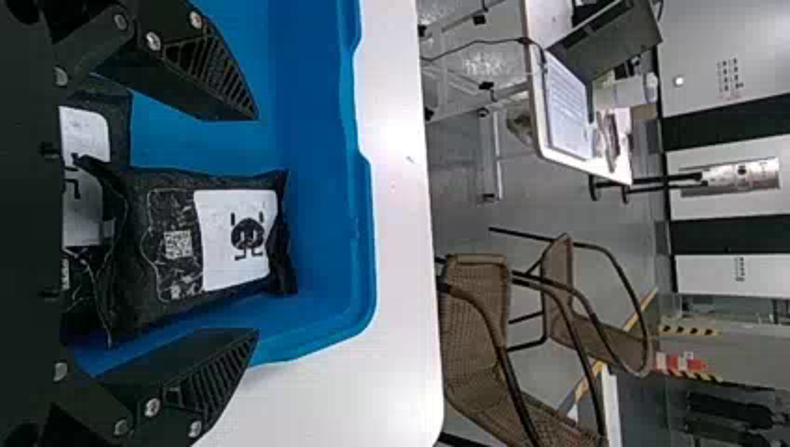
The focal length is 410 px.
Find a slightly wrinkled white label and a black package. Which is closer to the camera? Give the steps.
Slightly wrinkled white label: at (237, 211), depth: about 23.9 cm
Black package: at (202, 244), depth: about 21.6 cm
Compare the depths: 21.6 < 23.9
Closer to the camera: black package
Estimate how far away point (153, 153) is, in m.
0.243
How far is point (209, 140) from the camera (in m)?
0.272
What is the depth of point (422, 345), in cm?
44.9
